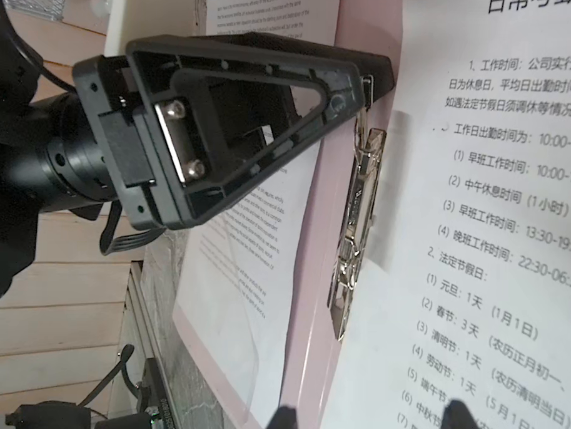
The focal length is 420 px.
[request] Can you tell how far the spot at pixel (327, 17) is from the camera?
a) 0.138 m
b) 0.459 m
c) 0.251 m
[reply] c
[request] How far into the scene is the spot at pixel (526, 168), counting from the camera?
a) 0.066 m
b) 0.261 m
c) 0.132 m
d) 0.519 m
[reply] c
[request] Estimate the camera's range to the spot at pixel (454, 151).
a) 0.074 m
b) 0.160 m
c) 0.034 m
[reply] b
[request] How far is the spot at pixel (2, 406) from where the picture was taken?
a) 0.370 m
b) 1.605 m
c) 0.771 m
[reply] c
[request] Can you estimate how far the spot at pixel (454, 151) is from the spot at pixel (2, 406)?
a) 0.496 m
b) 0.846 m
[reply] b
[request] Depth estimate for the spot at pixel (192, 46), please.
a) 0.084 m
b) 0.152 m
[reply] b
[request] How far from the camera would you say the spot at pixel (456, 342) is?
a) 0.155 m
b) 0.289 m
c) 0.539 m
d) 1.003 m
[reply] a
[request] Estimate the distance that separates the spot at pixel (285, 312) and the spot at pixel (526, 168).
a) 0.267 m
b) 0.183 m
[reply] b
